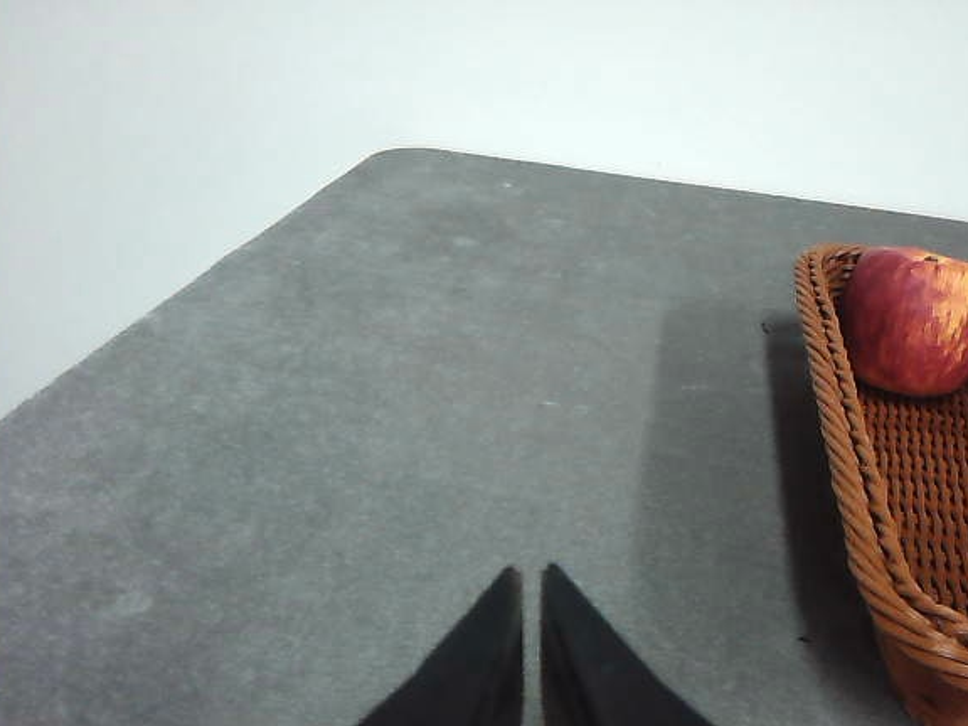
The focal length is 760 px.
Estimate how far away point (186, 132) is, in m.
0.733
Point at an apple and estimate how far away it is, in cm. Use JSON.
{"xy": [918, 307], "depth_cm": 35.2}
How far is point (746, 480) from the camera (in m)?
0.338
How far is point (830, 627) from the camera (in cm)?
27.2
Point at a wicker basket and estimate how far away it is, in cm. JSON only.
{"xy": [945, 504], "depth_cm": 31.9}
